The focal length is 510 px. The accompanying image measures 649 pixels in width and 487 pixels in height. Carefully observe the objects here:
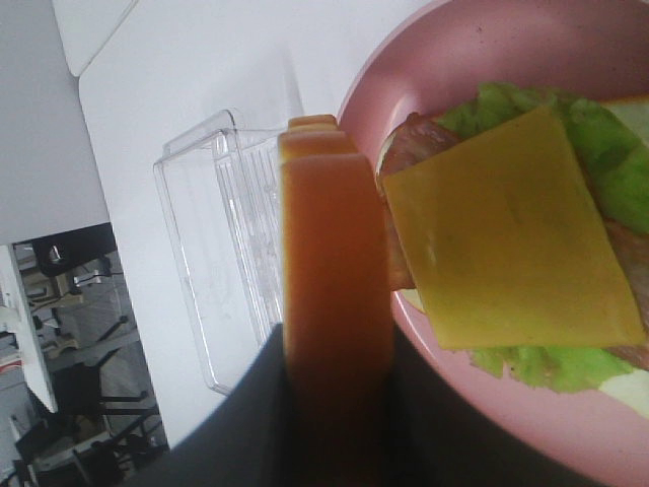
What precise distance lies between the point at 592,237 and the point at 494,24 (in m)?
0.092

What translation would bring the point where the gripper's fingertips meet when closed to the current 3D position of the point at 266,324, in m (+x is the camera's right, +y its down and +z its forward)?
(-0.048, 0.050, 0.295)

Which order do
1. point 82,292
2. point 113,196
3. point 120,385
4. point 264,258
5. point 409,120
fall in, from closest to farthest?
point 409,120, point 264,258, point 113,196, point 120,385, point 82,292

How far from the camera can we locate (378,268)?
0.086 m

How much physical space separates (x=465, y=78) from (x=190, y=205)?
0.994 feet

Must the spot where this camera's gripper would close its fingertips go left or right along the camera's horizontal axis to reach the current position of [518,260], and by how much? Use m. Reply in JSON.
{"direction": "right", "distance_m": 0.069}

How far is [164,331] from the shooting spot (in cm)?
63.0

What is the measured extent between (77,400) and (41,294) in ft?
5.769

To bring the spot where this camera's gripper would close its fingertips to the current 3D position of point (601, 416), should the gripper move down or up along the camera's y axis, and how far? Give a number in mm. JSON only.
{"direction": "down", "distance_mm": 45}

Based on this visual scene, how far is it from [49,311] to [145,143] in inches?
202.79

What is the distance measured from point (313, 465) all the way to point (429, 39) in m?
0.180

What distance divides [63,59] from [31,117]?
0.302ft

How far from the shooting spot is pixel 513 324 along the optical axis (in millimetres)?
194

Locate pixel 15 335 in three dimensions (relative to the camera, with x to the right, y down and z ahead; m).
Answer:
(-1.394, 0.497, 2.312)

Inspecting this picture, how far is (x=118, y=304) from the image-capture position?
12.568 feet

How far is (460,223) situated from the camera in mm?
199

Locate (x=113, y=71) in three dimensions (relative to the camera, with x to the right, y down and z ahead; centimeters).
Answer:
(-23.4, -17.0, 56.5)

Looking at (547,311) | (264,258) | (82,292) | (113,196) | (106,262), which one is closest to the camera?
(547,311)

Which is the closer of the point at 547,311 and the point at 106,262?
the point at 547,311

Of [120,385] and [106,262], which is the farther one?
[120,385]

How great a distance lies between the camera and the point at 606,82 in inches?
6.95

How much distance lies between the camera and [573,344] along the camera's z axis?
17.6 cm

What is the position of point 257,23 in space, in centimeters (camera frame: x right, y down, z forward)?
(-4.4, -13.2, 33.5)

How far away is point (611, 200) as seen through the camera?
159 millimetres

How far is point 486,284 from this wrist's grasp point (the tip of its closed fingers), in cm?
9.9

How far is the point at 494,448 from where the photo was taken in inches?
2.67

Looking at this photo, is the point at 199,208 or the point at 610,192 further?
the point at 199,208
